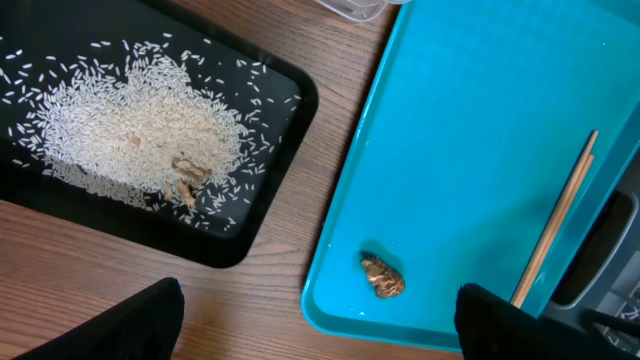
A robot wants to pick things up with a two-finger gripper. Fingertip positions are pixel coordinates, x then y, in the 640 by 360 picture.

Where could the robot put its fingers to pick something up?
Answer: [[358, 279], [401, 258]]

